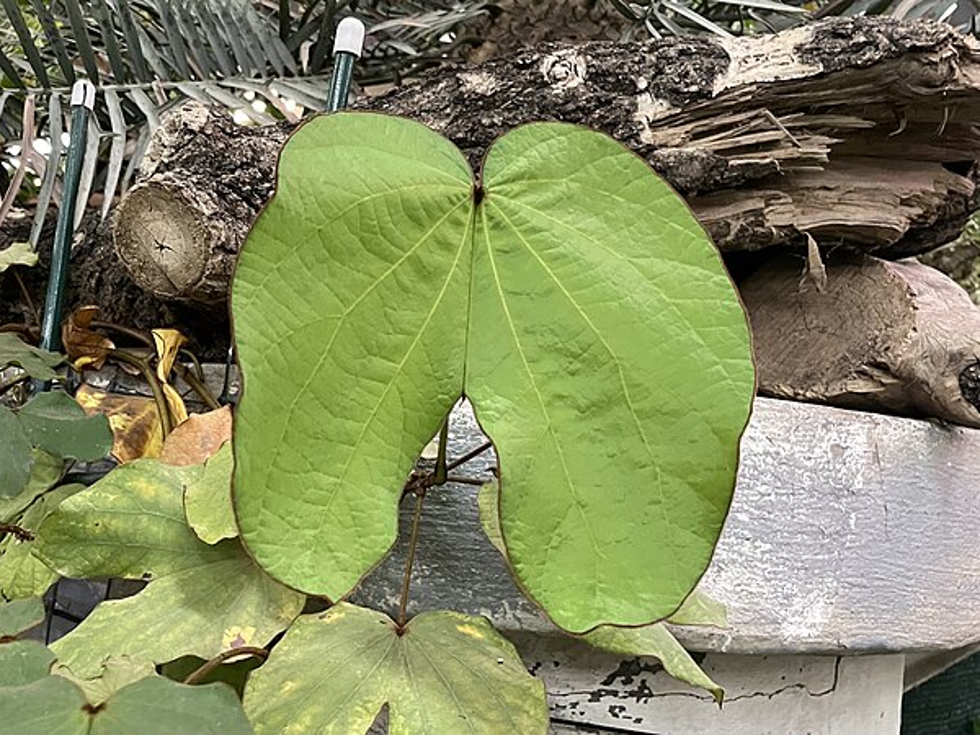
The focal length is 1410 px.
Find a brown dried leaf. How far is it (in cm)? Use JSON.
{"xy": [165, 369], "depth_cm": 76.7}
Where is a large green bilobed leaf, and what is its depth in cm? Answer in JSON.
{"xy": [497, 334], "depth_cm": 55.3}
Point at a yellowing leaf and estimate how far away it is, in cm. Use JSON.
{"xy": [126, 422], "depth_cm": 74.3}
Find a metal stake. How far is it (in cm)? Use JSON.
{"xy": [67, 219], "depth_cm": 76.8}
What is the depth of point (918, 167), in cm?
78.8
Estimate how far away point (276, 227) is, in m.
0.544
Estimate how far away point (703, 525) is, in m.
0.526
